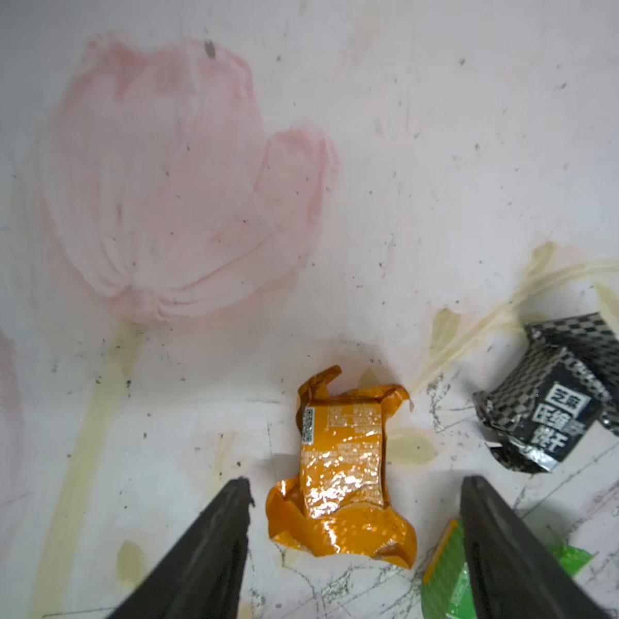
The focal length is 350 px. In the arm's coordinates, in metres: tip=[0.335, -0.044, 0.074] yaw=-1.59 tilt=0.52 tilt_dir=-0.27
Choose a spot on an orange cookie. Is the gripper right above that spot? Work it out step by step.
Orange cookie: pixel (343, 472)
Where the gripper would land: (341, 444)
Offset right in the picture ≈ 0.001 m
Offset up in the picture ≈ -0.010 m
Picture right, in the arm's axes = (cos(yaw), sin(yaw)) = (cos(-1.59), sin(-1.59)) = (-0.019, -1.000)
Picture up, in the arm's axes = (-sin(yaw), cos(yaw)) = (1.000, -0.019)
Move = offset right · picture right + offset up · picture up = 0.001 · (-0.019, -1.000) + (-0.010) · (1.000, -0.019) = (-0.010, -0.001) m
New position = tip + move = (0.335, -0.044) + (-0.010, -0.001) = (0.325, -0.045) m
Length of the move = √((-0.010)² + (-0.001)²) = 0.010 m
Lined up (within 0.02 m)? 0.010 < 0.02, so yes
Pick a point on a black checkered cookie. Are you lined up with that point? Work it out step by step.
Black checkered cookie: pixel (564, 407)
Where the gripper would land: (341, 444)
Offset right in the picture ≈ 0.093 m
Offset up in the picture ≈ 0.011 m
Picture right, in the arm's axes = (cos(yaw), sin(yaw)) = (cos(-1.59), sin(-1.59)) = (-0.019, -1.000)
Picture up, in the arm's axes = (-sin(yaw), cos(yaw)) = (1.000, -0.019)
Move = offset right · picture right + offset up · picture up = 0.093 · (-0.019, -1.000) + 0.011 · (1.000, -0.019) = (0.009, -0.093) m
New position = tip + move = (0.335, -0.044) + (0.009, -0.093) = (0.344, -0.137) m
Length of the move = √(0.009² + (-0.093)²) = 0.093 m
Lined up (within 0.02 m)? 0.093 ≥ 0.02, so no
